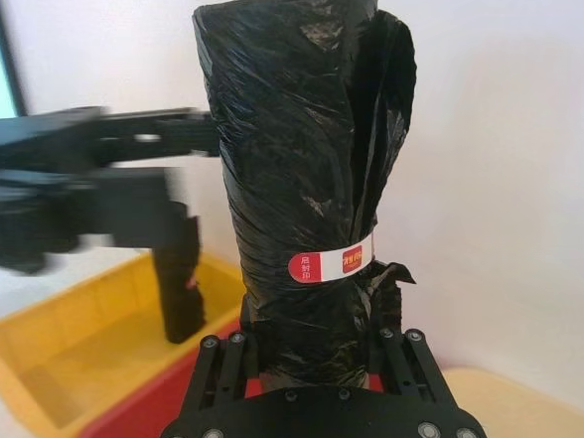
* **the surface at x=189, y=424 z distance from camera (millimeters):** 104
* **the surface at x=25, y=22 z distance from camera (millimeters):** 655
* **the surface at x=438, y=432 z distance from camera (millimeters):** 99
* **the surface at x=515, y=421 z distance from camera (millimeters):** 323
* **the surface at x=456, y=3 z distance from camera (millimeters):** 268
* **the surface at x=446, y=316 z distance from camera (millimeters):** 348
